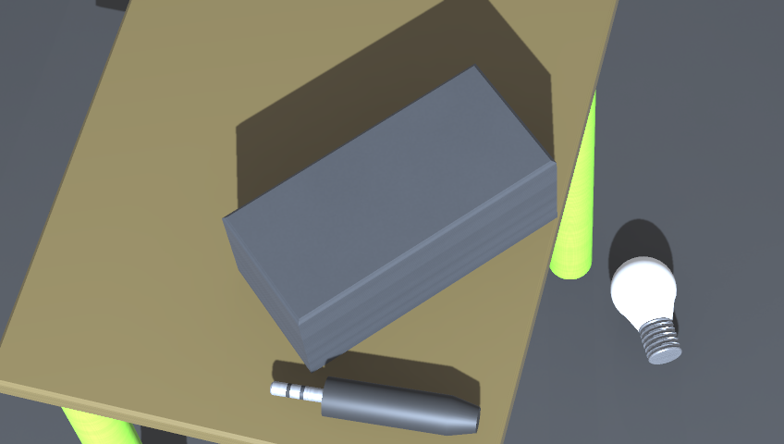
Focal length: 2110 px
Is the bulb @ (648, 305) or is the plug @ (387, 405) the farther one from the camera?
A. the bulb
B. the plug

A

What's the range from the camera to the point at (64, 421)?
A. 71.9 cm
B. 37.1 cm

A

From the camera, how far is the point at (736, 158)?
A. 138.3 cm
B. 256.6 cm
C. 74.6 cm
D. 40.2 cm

C

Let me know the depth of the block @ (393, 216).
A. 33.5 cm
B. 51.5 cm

B

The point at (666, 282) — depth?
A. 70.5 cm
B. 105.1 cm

A

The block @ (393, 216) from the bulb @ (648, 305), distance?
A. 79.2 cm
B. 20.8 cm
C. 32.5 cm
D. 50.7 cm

B

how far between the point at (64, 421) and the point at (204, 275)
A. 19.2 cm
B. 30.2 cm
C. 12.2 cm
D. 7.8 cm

A

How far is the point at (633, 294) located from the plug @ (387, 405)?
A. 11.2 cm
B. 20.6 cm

B

